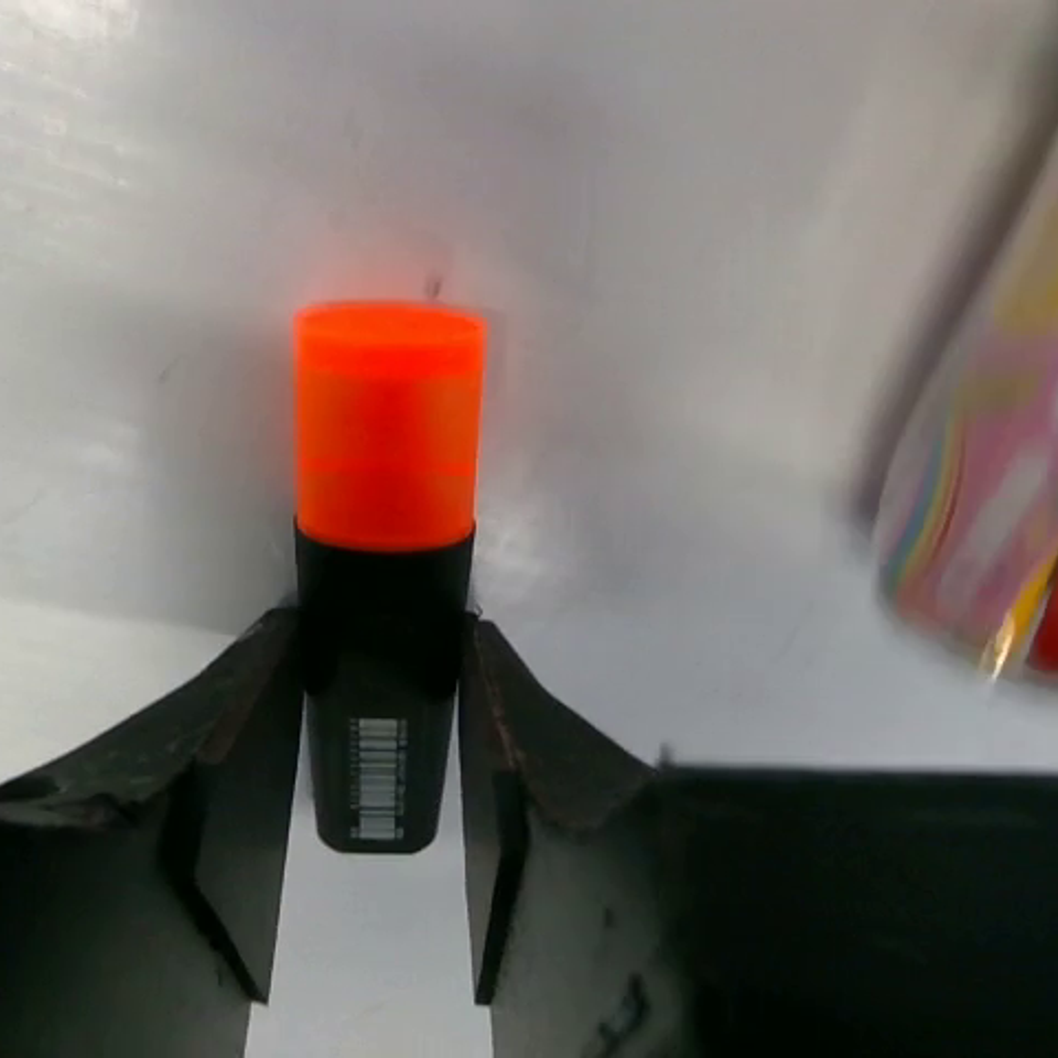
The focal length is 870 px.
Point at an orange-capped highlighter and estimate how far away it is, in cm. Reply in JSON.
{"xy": [391, 373], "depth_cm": 11.1}
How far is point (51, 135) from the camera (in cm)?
10.7
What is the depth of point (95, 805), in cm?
6.7
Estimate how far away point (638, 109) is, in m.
0.12
